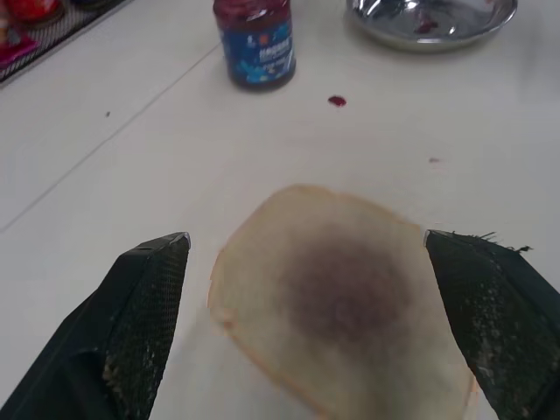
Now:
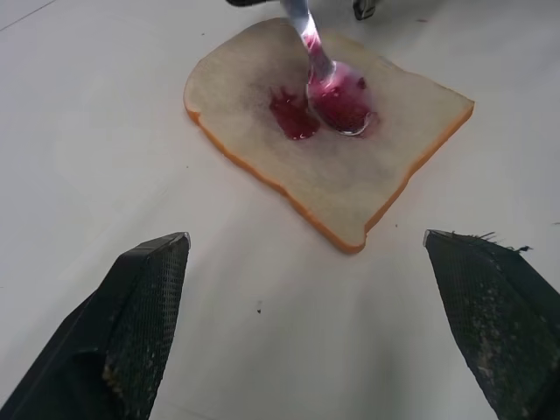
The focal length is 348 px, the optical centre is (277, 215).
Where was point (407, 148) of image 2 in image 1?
hidden
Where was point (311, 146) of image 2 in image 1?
[359, 358]
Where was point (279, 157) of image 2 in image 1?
[327, 376]
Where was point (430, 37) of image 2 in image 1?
[449, 181]
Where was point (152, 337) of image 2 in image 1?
on the gripper
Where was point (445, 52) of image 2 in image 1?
[468, 199]
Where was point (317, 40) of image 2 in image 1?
moved
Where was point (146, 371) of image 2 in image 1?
on the gripper
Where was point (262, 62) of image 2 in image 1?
[286, 248]
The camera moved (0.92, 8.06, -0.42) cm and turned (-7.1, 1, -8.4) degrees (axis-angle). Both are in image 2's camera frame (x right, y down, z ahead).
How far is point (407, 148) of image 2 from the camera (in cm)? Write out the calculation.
Match in image 1: hidden, so can't triangulate
Estimated depth ≈ 16.2 cm
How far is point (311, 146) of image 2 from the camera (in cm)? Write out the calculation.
Match in image 1: (359, 358)
Lens distortion: small
Corrected for the turn = (359, 358) rotated by (7.1, -1, 8.4) degrees = (332, 319)
Shift in y = 319 - 146 = 173 px
Pixels from centre = 319 - 215 = 104 px
Depth = (focal length * move down - pixels from centre * move ahead) / shift = (348 * 8.06 - 104 * (-0.42)) / 173 = (2804.88 - (-43.68)) / 173 = 2848.56 / 173 = 16.5 cm
